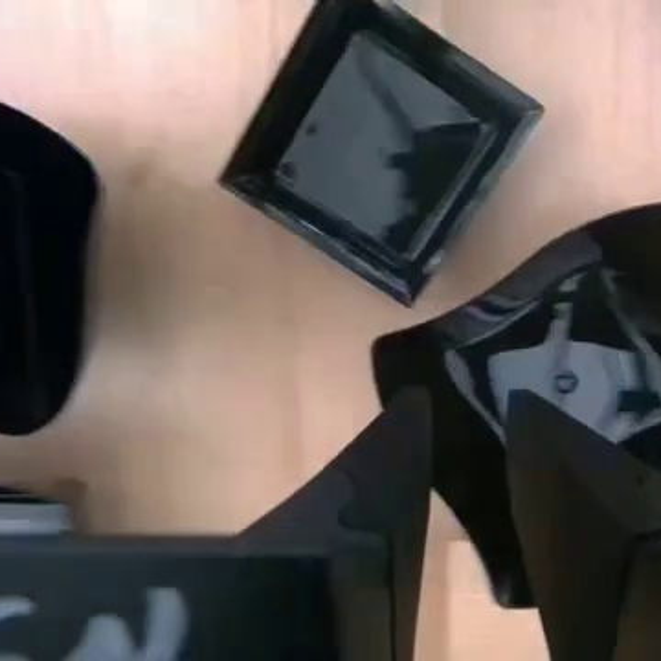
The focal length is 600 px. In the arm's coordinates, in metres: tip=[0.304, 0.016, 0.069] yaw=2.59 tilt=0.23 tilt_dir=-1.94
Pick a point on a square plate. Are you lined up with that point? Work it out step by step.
Square plate: pixel (379, 140)
Going straight down, the gripper lands at: (458, 389)
Error right in the image ≈ -0.022 m
Error up in the image ≈ 0.064 m
Image right, in the arm's axes = (cos(yaw), sin(yaw)) = (cos(2.59), sin(2.59)) = (-0.852, 0.524)
Image up, in the arm's axes = (-sin(yaw), cos(yaw)) = (-0.524, -0.852)
Move = error right × image right + error up × image up = -0.022 × (-0.852, 0.524) + 0.064 × (-0.524, -0.852) = (-0.015, -0.066) m
Goal = tip + move = (0.304, 0.016) + (-0.015, -0.066) = (0.289, -0.050) m
Distance to move = √((-0.015)² + (-0.066)²) = 0.068 m
Lined up (within 0.02 m)? 0.068 ≥ 0.02, so no
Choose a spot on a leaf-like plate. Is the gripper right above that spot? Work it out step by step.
Leaf-like plate: pixel (632, 375)
Going straight down, the gripper lands at: (458, 389)
Error right in the image ≈ 0.040 m
Error up in the image ≈ 0.005 m
Image right, in the arm's axes = (cos(yaw), sin(yaw)) = (cos(2.59), sin(2.59)) = (-0.852, 0.524)
Image up, in the arm's axes = (-sin(yaw), cos(yaw)) = (-0.524, -0.852)
Move = error right × image right + error up × image up = 0.040 × (-0.852, 0.524) + 0.005 × (-0.524, -0.852) = (-0.037, 0.017) m
Goal = tip + move = (0.304, 0.016) + (-0.037, 0.017) = (0.267, 0.033) m
Distance to move = √((-0.037)² + 0.017²) = 0.041 m
Lined up (within 0.02 m)? 0.041 ≥ 0.02, so no
